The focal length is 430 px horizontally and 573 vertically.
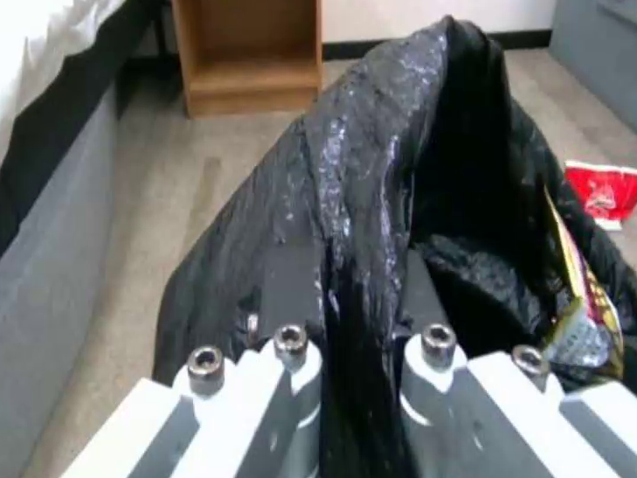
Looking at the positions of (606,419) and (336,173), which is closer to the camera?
(606,419)

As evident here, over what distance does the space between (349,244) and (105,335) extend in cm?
70.5

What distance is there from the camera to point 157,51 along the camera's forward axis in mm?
1458

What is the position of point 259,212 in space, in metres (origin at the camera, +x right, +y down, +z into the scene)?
(-0.020, -0.007, 0.144)

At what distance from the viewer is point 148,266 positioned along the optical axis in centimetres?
81.0

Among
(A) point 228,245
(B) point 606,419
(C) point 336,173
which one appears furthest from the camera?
(A) point 228,245

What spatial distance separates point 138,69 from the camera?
148.5 cm

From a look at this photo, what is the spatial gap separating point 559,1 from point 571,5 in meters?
0.079

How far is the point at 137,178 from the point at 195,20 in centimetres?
47.5

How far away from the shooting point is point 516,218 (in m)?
0.244

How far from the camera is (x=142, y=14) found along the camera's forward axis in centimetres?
113.3

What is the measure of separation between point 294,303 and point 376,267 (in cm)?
2.1

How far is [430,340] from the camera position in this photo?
0.089 meters

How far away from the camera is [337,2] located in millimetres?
1424

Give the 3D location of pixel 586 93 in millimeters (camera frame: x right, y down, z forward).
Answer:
(790, -321, 1286)

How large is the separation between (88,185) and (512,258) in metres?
0.737

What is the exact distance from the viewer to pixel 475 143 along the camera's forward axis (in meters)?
0.212

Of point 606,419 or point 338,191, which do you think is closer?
point 606,419

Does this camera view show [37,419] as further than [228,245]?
Yes

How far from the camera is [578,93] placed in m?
1.287

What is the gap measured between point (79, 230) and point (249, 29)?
35.35 inches

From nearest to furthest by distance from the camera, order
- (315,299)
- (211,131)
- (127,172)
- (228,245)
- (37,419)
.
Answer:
1. (315,299)
2. (228,245)
3. (37,419)
4. (127,172)
5. (211,131)

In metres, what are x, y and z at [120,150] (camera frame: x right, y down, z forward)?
(-0.529, -0.177, 1.109)
